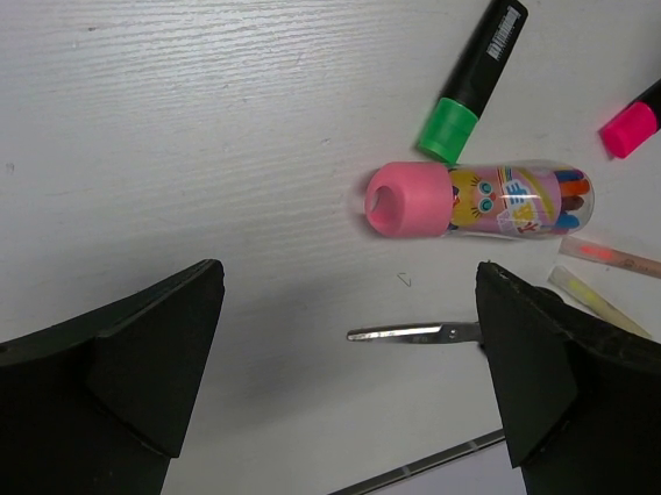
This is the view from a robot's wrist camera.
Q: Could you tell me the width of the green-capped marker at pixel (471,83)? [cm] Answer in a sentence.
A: The width of the green-capped marker at pixel (471,83) is 2.6 cm.
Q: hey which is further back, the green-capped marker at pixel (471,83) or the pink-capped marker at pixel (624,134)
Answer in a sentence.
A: Between the green-capped marker at pixel (471,83) and the pink-capped marker at pixel (624,134), the one lying at greater depth is the pink-capped marker.
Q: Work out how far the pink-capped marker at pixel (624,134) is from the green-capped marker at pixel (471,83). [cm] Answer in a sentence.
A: The Euclidean distance from the pink-capped marker at pixel (624,134) to the green-capped marker at pixel (471,83) measures 12.3 cm.
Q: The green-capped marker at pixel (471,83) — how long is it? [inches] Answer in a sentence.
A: The estimate for the length of the green-capped marker at pixel (471,83) is 4.1 in.
